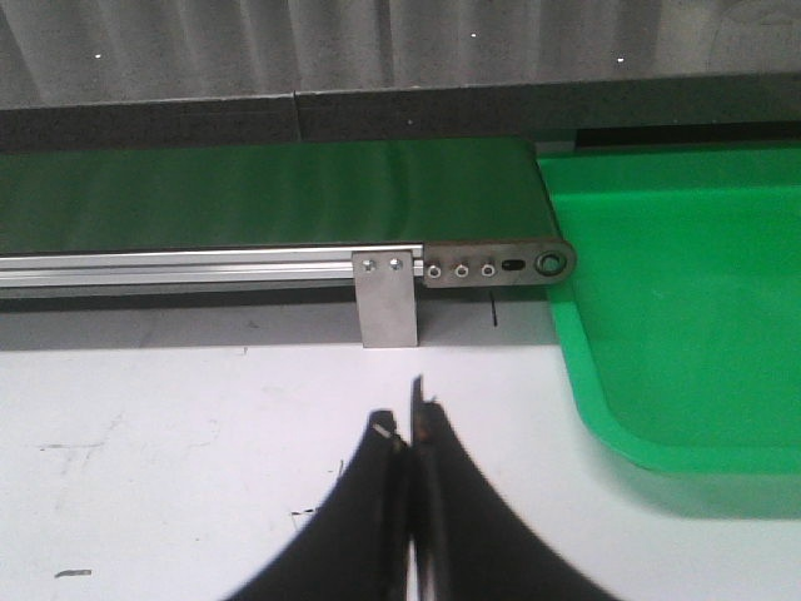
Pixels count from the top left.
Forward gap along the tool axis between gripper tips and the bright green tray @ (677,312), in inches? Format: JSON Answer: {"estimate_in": 9.9}
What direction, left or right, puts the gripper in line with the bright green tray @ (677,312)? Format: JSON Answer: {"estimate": "right"}
